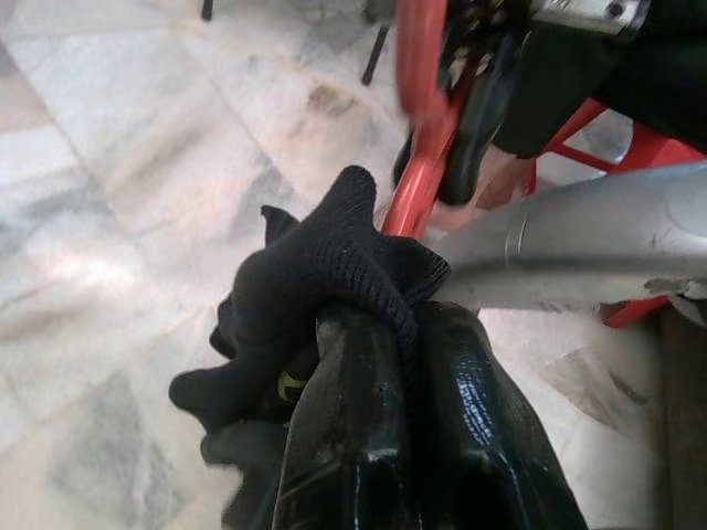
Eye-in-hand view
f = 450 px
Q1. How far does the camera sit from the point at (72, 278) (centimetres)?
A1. 79.4 centimetres.

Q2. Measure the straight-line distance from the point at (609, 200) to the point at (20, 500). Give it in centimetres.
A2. 85.6 centimetres.

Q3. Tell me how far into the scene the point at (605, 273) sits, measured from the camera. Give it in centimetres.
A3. 29.6 centimetres.

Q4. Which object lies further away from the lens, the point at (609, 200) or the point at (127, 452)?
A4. The point at (127, 452).

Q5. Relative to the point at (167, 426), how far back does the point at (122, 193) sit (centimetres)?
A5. 12.8 centimetres.

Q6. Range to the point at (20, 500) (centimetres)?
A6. 66.5 centimetres.

